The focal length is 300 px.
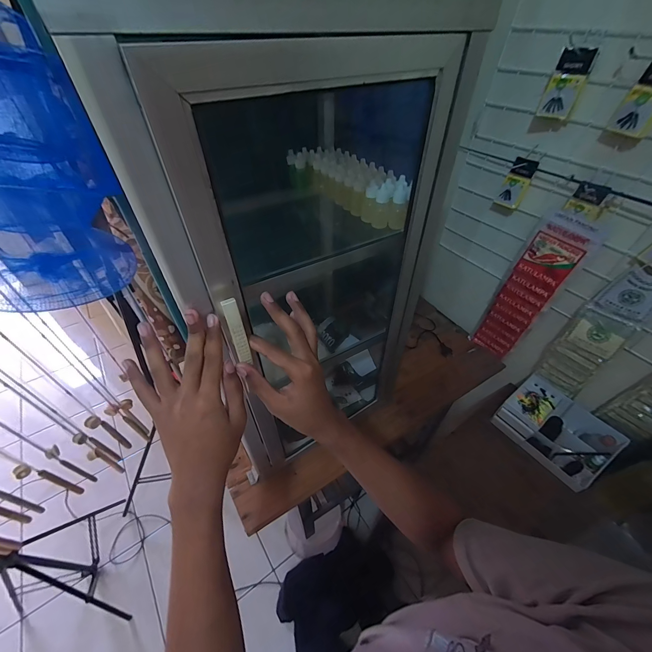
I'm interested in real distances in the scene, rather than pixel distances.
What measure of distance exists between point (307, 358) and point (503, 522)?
683 millimetres

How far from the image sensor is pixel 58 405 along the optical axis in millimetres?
759

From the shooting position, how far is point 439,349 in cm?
86.6

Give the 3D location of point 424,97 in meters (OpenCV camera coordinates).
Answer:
(0.101, -0.233, 0.303)

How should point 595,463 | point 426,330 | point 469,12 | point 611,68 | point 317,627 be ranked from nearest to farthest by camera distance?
point 469,12 → point 611,68 → point 595,463 → point 426,330 → point 317,627

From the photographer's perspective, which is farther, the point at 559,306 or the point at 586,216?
the point at 559,306

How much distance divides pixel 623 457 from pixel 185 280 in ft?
3.15

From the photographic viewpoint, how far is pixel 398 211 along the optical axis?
1.376ft

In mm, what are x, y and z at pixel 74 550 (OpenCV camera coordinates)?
(-934, 835, 1100)

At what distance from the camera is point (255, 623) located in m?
1.03

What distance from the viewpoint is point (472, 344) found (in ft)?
2.90

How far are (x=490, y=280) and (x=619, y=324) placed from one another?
27.7cm

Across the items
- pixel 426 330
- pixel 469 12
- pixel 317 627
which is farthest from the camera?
pixel 317 627

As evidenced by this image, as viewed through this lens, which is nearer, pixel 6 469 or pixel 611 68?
pixel 611 68

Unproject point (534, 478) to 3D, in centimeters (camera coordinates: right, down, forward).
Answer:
(49.4, 36.0, 70.1)

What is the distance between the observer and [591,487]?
0.66m

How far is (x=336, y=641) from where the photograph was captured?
100.1 cm

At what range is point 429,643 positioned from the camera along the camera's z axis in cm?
26.7

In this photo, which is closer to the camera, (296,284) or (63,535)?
(296,284)

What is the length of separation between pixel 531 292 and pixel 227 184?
2.270ft

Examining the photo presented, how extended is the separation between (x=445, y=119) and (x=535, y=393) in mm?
723

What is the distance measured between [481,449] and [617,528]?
10.76 inches

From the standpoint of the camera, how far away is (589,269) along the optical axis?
611 mm
